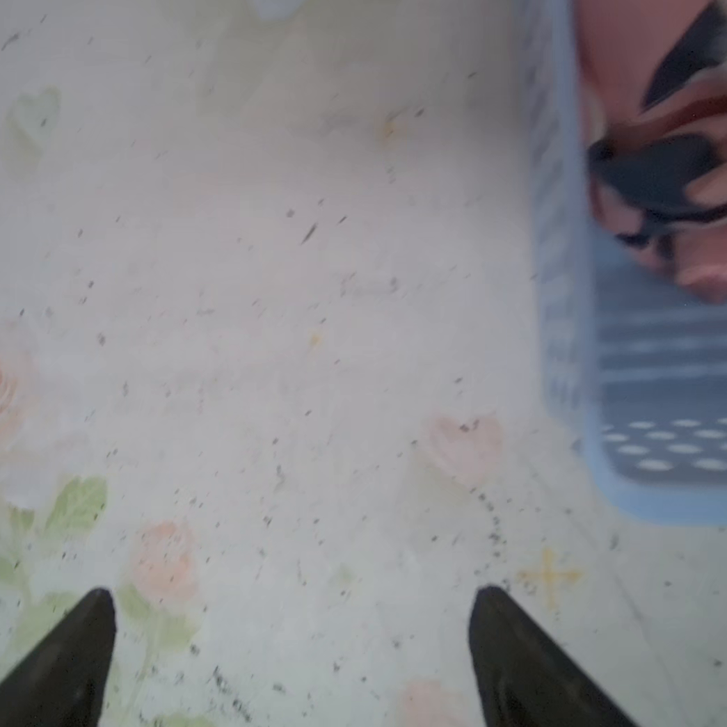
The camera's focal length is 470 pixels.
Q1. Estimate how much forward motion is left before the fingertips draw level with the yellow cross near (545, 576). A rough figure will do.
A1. 0.09 m or so.

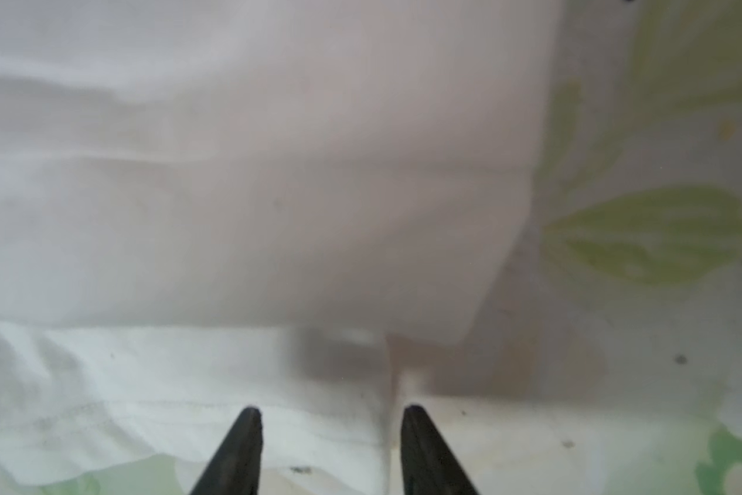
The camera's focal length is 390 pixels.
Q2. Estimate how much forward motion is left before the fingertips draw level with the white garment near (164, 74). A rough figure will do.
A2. 0.03 m or so.

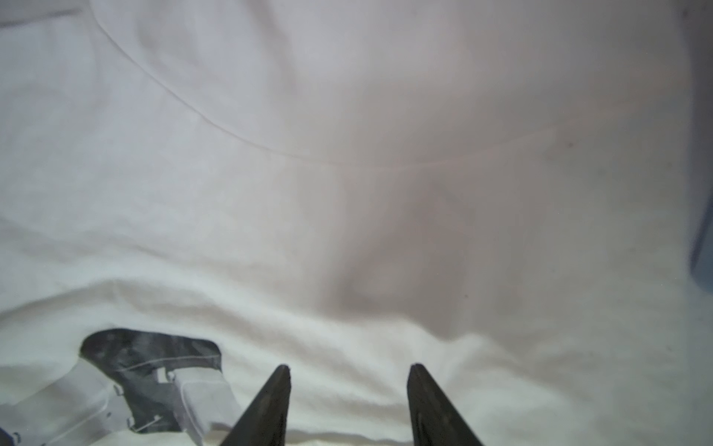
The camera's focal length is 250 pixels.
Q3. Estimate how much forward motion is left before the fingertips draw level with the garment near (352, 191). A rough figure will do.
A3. 0.04 m or so.

